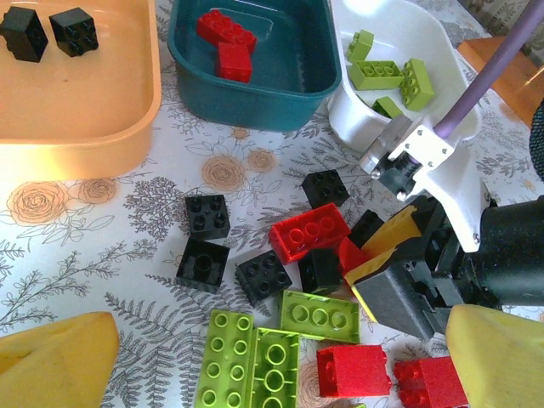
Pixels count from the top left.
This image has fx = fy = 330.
Measured from the fingertips, the teal tub @ (246, 106) is 246 millimeters away.
To center on the orange tub @ (85, 127), the arm must translate left.
Projected onto the approach axis, the distance from the fingertips to the white tub @ (357, 127) comes to 263 millimeters.
To line up with the white tub @ (357, 127), the gripper must shift right.
